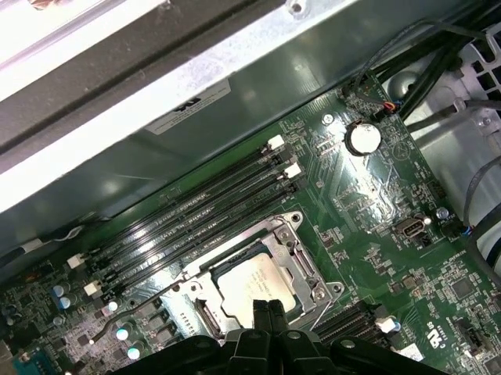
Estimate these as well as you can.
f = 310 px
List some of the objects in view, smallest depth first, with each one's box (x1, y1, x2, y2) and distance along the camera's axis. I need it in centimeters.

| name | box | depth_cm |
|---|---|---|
| black cable | [0, 247, 26, 268] | 16.1 |
| black cable | [465, 204, 501, 290] | 16.7 |
| metal CPU socket | [169, 212, 342, 338] | 20.2 |
| green motherboard | [0, 88, 501, 375] | 20.9 |
| black cable | [399, 5, 501, 120] | 21.2 |
| black cable | [486, 238, 501, 268] | 21.3 |
| black cable | [407, 100, 501, 133] | 22.3 |

